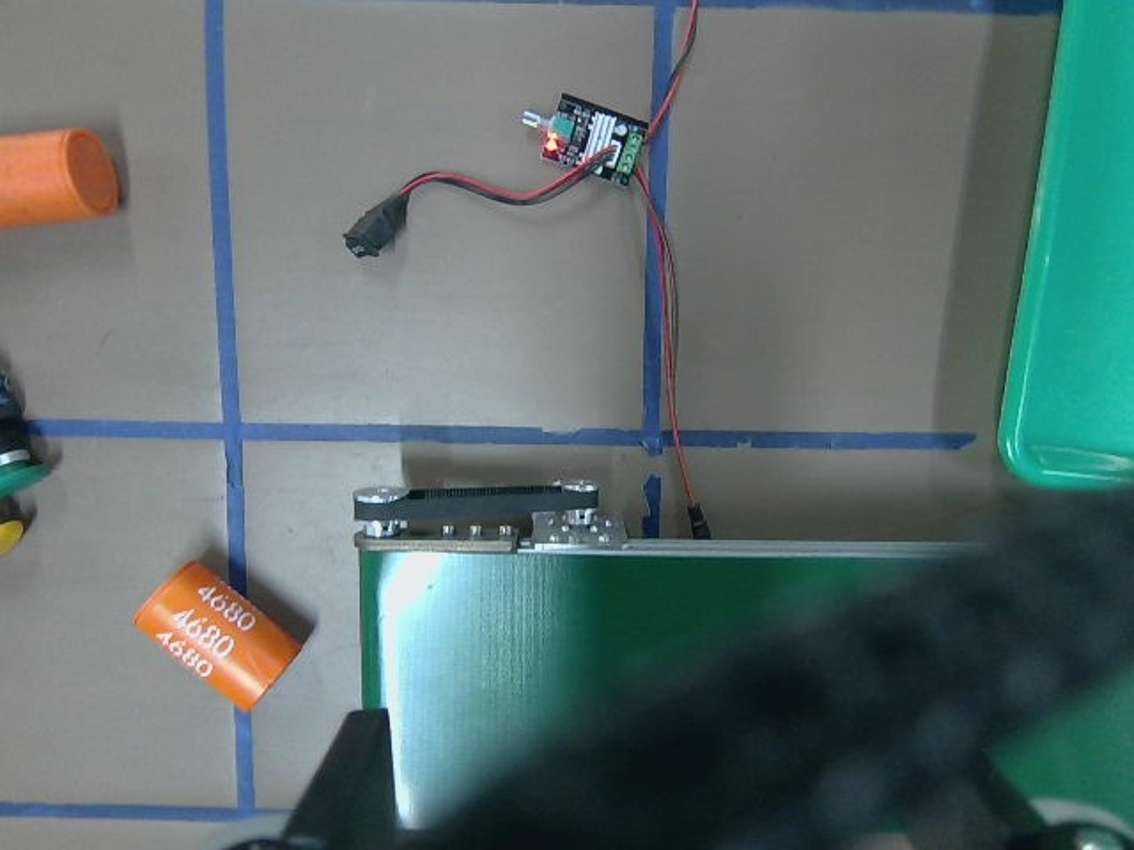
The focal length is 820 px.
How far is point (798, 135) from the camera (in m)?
0.451
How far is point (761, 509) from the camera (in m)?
0.477
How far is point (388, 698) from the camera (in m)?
0.414
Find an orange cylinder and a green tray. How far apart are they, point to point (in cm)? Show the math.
Orange cylinder: pixel (57, 172), depth ≈ 42.4 cm
Green tray: pixel (1069, 388), depth ≈ 46.5 cm
Gap in the image plane ≈ 56.1 cm
Depth gap = 46.5 - 42.4 = 4.1 cm
Distance = √(gap in the image plane² + depth gap²) = √(56.1² + 4.1²) = 56.2 cm
